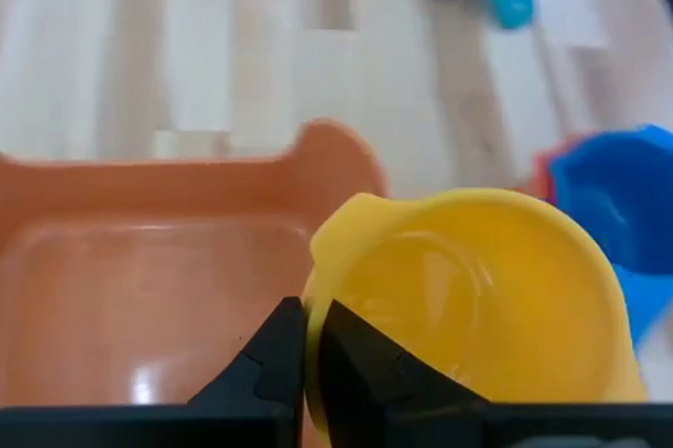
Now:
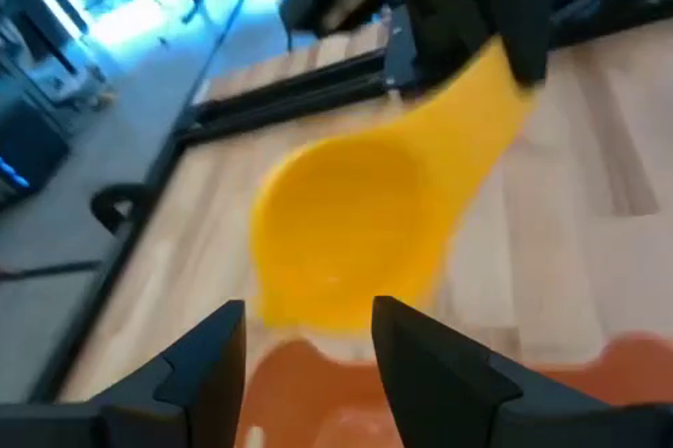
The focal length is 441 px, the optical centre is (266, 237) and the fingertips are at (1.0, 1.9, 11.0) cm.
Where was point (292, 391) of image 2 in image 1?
out of view
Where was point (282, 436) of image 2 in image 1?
out of view
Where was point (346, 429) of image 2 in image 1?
[44, 249]
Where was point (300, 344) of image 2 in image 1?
out of view
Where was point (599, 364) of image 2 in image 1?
[291, 156]
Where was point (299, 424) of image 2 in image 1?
out of view
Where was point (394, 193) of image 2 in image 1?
out of view
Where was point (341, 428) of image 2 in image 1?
[36, 248]
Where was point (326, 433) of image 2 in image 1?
[13, 255]
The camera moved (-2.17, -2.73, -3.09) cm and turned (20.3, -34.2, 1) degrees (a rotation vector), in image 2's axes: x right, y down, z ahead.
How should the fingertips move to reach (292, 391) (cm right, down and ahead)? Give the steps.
Match in image 1: out of view, so can't triangulate
Depth by eye ≈ 25.8 cm
Right of the camera = (x − centre x) × depth / focal length = (292 − 266) × 25.8 / 441 = 1.5 cm
Down from the camera = (y − centre y) × depth / focal length = (391 − 237) × 25.8 / 441 = 9.0 cm
Offset = (right, down, depth) − fingertips = (1.5, 9.0, 25.8) − (1.0, 1.9, 11.0) = (0.5, 7.1, 14.8) cm
Between the fingers? no
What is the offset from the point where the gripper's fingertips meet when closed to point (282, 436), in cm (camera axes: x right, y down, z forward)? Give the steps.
Match in image 1: out of view, so can't triangulate
Depth by eye ≈ 25.1 cm
Right of the camera = (x − centre x) × depth / focal length = (282 − 266) × 25.1 / 441 = 0.9 cm
Down from the camera = (y − centre y) × depth / focal length = (436 − 237) × 25.1 / 441 = 11.3 cm
Offset = (right, down, depth) − fingertips = (0.9, 11.3, 25.1) − (1.0, 1.9, 11.0) = (-0.1, 9.4, 14.1) cm
Between the fingers? no
